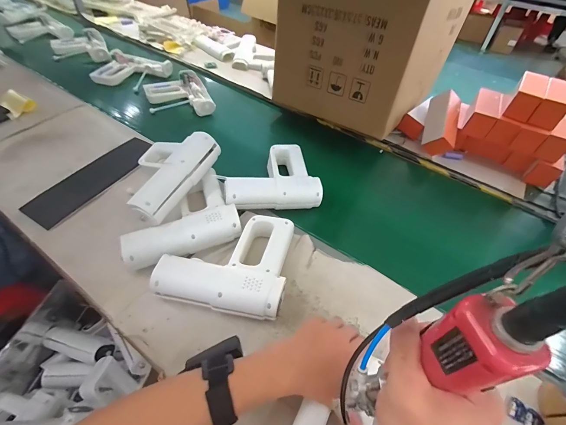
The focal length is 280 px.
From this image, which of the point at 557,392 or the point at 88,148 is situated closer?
the point at 557,392

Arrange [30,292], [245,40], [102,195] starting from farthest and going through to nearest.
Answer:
[245,40] → [30,292] → [102,195]

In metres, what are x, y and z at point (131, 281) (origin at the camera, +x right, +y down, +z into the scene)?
(-0.267, 0.121, 0.502)

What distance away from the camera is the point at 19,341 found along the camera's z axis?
738 millimetres

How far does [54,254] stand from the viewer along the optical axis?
1.789 feet

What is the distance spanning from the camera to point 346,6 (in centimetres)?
62.9

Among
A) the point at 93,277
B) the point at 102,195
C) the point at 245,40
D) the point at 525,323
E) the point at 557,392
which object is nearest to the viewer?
the point at 525,323

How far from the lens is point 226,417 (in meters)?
0.307

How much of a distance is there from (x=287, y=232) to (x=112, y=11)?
1500 mm

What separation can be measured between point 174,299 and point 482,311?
1.417 feet

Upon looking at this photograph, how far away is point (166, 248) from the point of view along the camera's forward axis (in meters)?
0.504

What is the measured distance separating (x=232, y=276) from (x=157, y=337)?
153 millimetres

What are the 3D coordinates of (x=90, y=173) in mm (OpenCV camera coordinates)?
(-452, -92, 668)

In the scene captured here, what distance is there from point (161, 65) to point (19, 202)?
2.158ft

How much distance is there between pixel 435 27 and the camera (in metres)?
0.655

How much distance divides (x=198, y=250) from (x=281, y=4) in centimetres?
63.0

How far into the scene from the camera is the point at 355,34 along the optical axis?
648 mm

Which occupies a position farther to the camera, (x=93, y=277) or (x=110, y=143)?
(x=110, y=143)

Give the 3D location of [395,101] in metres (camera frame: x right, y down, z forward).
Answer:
(0.271, -0.269, 0.688)

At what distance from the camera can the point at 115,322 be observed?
0.465 m

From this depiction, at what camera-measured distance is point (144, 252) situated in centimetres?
49.1

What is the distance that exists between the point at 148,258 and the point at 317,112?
59.0 cm

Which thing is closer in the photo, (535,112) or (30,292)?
(535,112)
